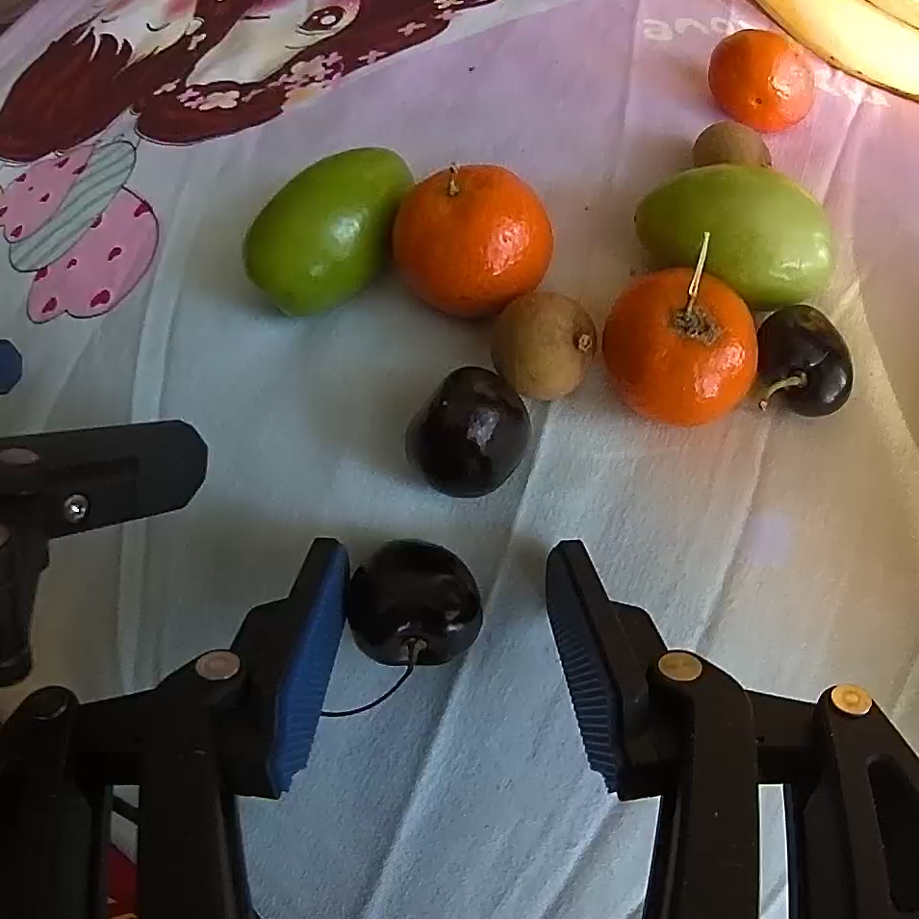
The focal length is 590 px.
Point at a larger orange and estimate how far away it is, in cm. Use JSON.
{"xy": [472, 241], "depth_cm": 13.4}
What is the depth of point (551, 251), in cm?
14.6
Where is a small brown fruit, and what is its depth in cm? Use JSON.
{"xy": [544, 344], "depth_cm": 12.9}
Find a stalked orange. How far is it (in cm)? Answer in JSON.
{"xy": [681, 346], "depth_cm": 11.8}
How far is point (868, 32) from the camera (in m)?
0.160
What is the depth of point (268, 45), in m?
0.232
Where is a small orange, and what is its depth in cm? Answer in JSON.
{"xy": [760, 79], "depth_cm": 14.8}
